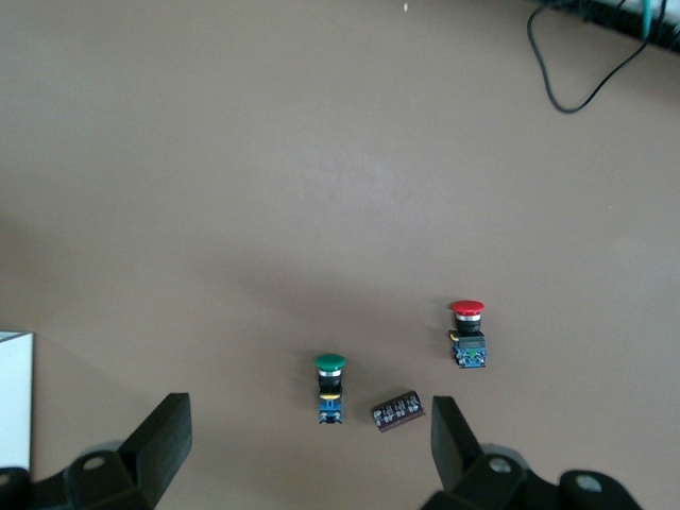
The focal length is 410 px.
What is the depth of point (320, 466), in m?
0.542
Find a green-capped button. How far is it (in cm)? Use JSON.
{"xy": [329, 361], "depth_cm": 50.9}
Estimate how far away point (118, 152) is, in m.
0.521
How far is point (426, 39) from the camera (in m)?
0.501
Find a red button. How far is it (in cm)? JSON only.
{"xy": [461, 307], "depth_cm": 50.1}
